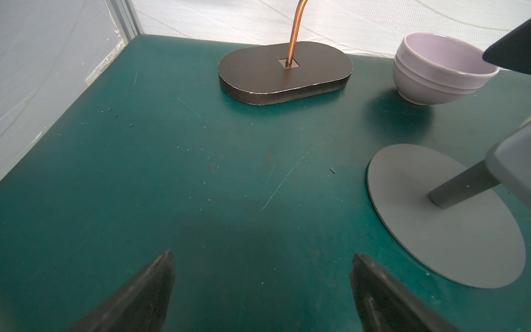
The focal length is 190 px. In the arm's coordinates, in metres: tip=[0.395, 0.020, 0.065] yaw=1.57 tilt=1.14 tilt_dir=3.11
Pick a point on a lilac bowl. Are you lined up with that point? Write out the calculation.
Lilac bowl: pixel (441, 69)
Where the gripper would land if lowered straight down: (257, 282)
Error right in the image ≈ 0.213 m
Error up in the image ≈ 0.195 m
Image right, in the arm's axes = (cos(yaw), sin(yaw)) = (cos(1.57), sin(1.57)) = (0.001, 1.000)
Image up, in the arm's axes = (-sin(yaw), cos(yaw)) = (-1.000, 0.001)
Move = error right × image right + error up × image up = 0.213 × (0.001, 1.000) + 0.195 × (-1.000, 0.001) = (-0.195, 0.213) m
Goal = tip + move = (0.395, 0.020) + (-0.195, 0.213) = (0.200, 0.233) m
Distance to move = √((-0.195)² + 0.213²) = 0.289 m
Lined up (within 0.02 m)? 0.289 ≥ 0.02, so no
